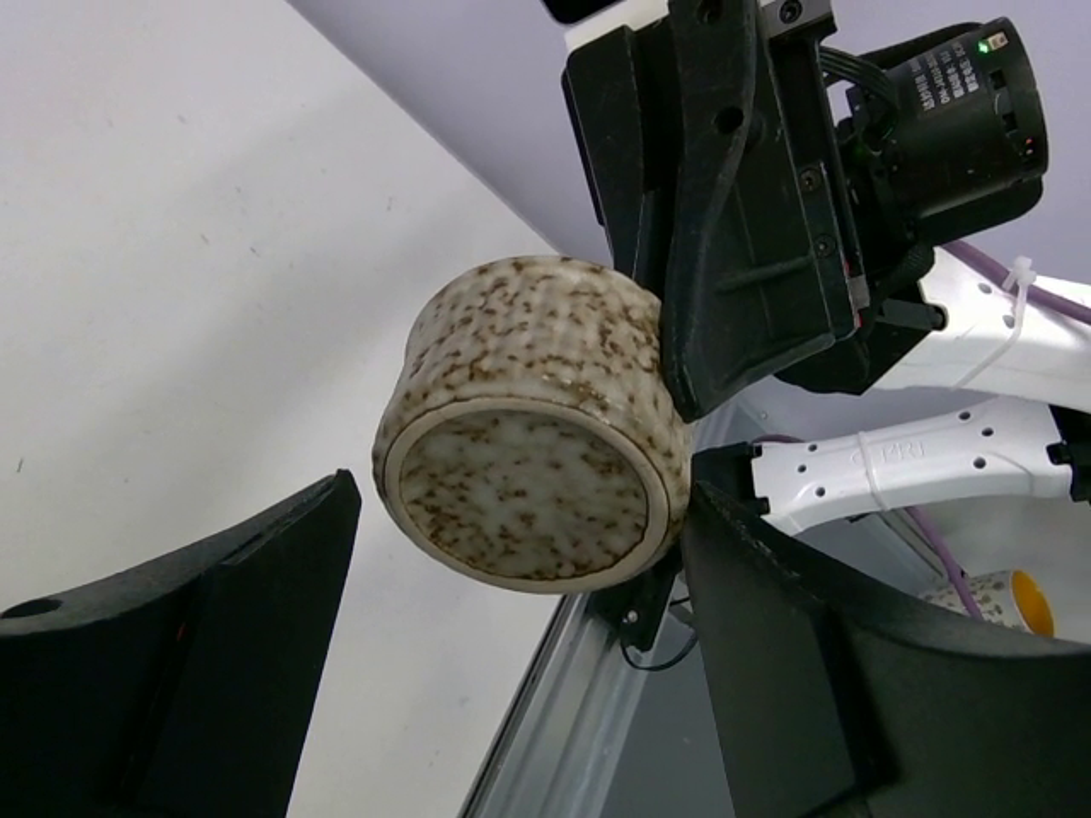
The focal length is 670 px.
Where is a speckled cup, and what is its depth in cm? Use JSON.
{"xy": [532, 452], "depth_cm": 12.4}
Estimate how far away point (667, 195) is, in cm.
16.7
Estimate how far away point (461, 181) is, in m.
0.708
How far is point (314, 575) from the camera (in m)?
0.124
